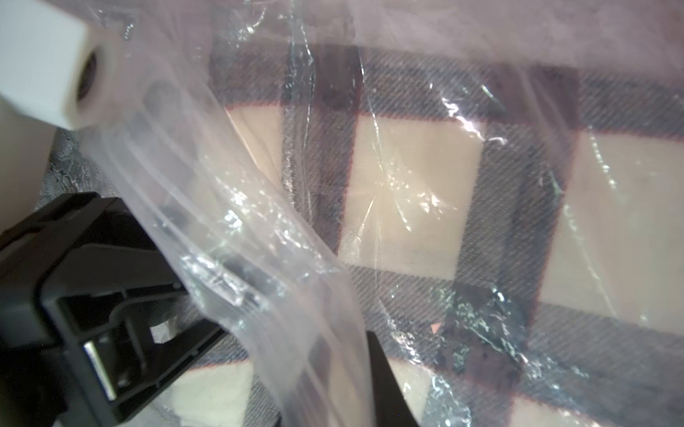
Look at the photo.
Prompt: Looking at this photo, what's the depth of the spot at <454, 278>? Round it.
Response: About 14 cm.

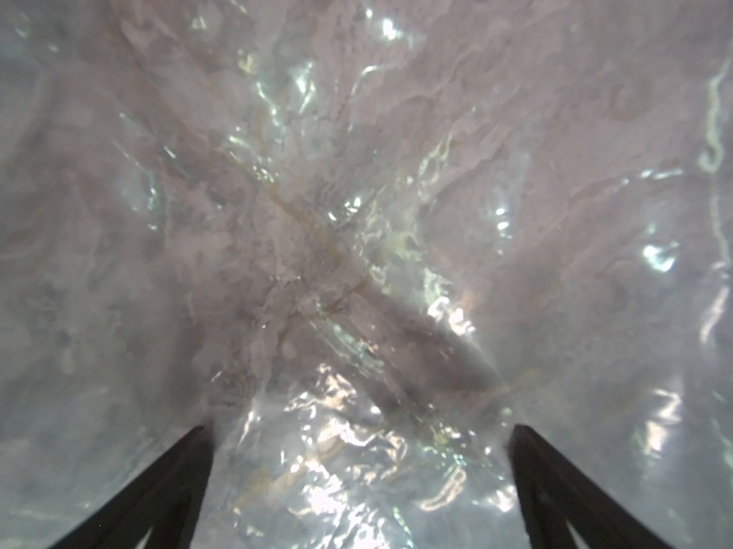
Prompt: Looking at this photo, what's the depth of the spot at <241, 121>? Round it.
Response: About 8 cm.

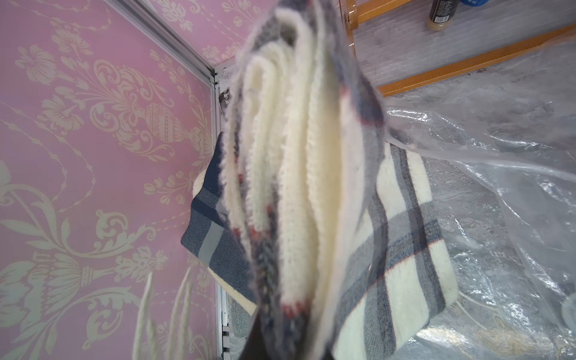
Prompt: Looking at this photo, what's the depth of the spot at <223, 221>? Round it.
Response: About 36 cm.

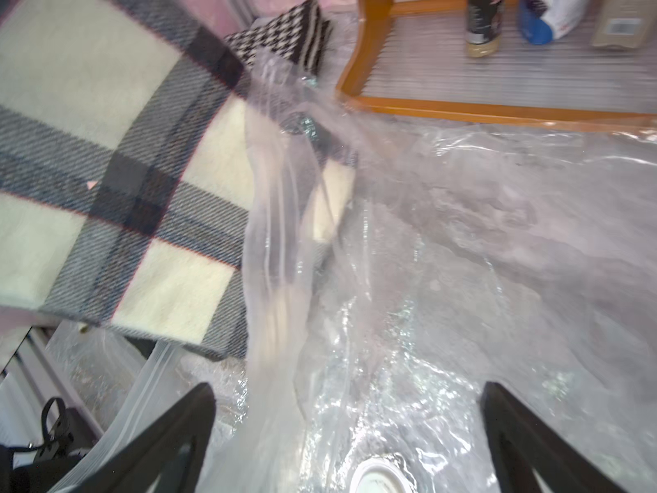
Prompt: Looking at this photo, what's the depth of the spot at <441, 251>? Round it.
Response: About 28 cm.

